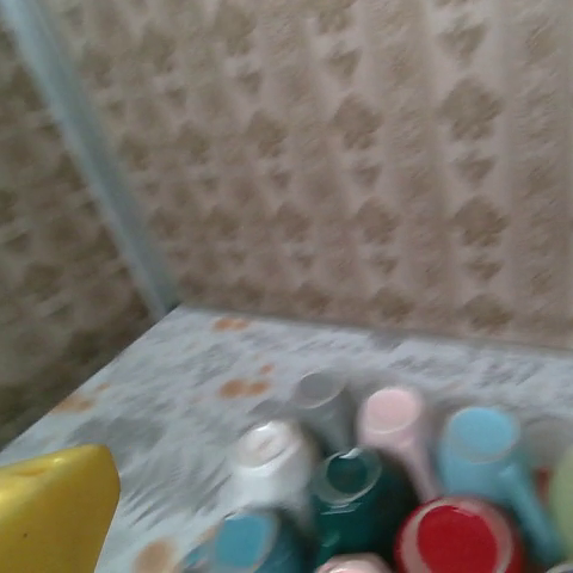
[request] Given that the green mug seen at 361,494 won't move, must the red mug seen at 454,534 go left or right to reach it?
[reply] left
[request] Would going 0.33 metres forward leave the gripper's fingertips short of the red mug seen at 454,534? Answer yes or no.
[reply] no
